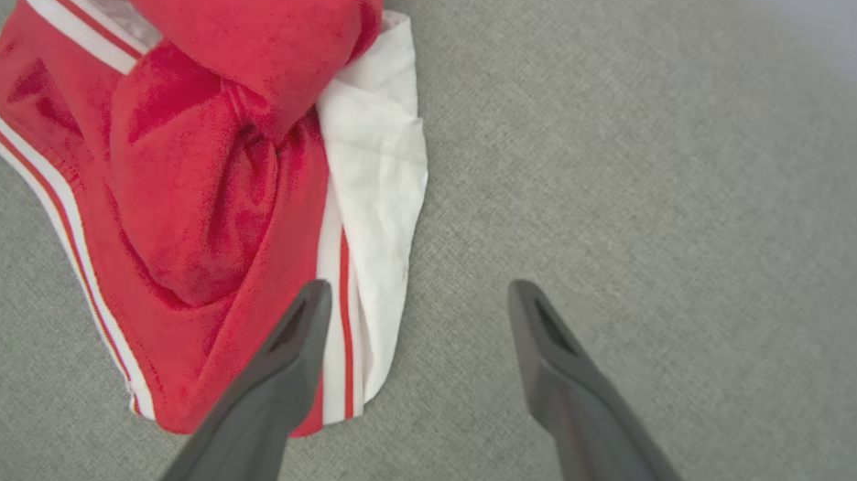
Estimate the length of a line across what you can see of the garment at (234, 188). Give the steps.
Real size ≈ 16.9 cm
Edges: (32, 188), (423, 188)
Size in pixels = 423 - 32 = 391 px
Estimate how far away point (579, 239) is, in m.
0.203
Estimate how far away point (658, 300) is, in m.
0.203
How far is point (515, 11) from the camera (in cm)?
22.0
